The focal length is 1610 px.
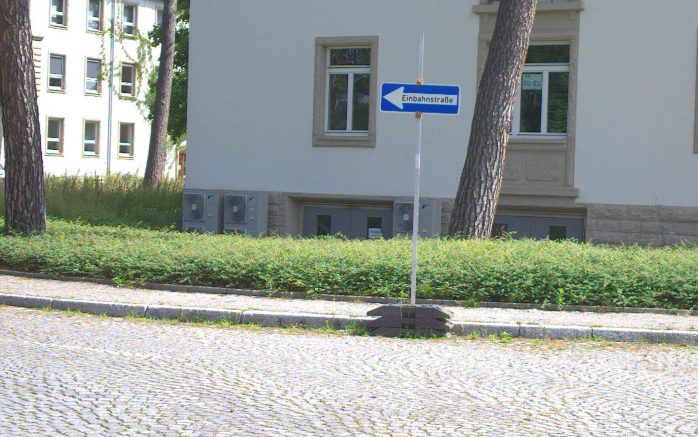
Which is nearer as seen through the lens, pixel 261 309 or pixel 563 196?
pixel 261 309

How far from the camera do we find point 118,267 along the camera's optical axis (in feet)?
63.7

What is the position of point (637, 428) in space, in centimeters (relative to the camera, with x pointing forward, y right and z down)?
(998, 179, 130)

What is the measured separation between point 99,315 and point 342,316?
103 inches

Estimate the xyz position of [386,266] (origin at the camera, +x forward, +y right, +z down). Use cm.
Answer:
(1822, 42, 54)

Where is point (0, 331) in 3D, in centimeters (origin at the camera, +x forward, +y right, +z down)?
(1464, -317, 102)

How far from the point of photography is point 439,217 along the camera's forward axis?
31536mm

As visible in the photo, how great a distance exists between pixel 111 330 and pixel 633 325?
5362 mm

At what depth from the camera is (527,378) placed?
12464 mm

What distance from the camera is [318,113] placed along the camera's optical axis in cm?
3375

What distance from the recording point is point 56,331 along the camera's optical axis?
14877 millimetres

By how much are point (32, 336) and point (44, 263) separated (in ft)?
19.2

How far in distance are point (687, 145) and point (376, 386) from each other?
18735 millimetres

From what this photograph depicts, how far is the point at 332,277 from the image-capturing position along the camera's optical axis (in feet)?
59.9

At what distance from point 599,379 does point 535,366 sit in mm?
832

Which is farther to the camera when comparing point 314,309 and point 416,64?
point 416,64

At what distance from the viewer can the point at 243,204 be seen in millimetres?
34240

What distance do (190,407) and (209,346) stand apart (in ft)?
11.8

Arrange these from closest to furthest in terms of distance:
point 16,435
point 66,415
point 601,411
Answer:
1. point 16,435
2. point 66,415
3. point 601,411

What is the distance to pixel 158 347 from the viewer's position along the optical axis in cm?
1372

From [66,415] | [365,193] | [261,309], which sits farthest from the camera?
[365,193]

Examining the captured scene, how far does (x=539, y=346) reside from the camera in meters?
15.4

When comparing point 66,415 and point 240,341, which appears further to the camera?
point 240,341
